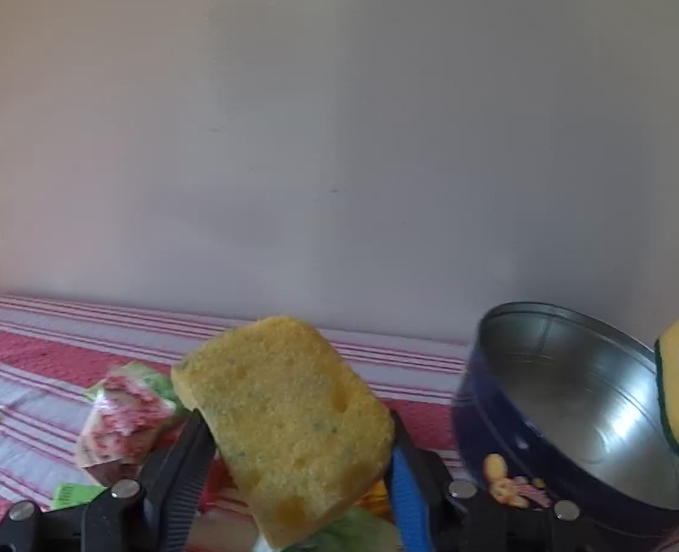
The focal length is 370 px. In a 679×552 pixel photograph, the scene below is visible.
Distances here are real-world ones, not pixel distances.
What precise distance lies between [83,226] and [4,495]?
0.296m

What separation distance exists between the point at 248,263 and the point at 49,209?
251 millimetres

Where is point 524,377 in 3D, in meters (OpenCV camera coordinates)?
(0.189, 0.095, 0.328)

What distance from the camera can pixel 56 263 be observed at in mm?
348

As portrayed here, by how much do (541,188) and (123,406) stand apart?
1.297 ft

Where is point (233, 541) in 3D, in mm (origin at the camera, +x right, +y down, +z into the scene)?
(-52, 136, 149)

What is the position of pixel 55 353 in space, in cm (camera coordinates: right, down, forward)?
(-26.2, 6.4, 26.4)

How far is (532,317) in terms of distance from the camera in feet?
1.136

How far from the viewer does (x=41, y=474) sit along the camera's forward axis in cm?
14.9

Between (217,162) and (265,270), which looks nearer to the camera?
(217,162)

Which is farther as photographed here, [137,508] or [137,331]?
[137,331]

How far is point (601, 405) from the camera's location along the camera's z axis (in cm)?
29.6

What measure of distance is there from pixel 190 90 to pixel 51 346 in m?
0.278

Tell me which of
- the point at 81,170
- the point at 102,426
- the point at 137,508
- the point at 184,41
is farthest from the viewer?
the point at 81,170

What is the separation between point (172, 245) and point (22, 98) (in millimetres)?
279

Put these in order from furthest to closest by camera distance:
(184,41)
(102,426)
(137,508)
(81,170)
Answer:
(81,170), (184,41), (102,426), (137,508)

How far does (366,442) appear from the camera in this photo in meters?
0.095

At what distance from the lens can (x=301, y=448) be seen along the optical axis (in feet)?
0.300

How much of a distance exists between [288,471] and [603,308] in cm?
45.0

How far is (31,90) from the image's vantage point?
272 millimetres

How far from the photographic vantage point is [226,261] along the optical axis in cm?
35.4

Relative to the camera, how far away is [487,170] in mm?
324
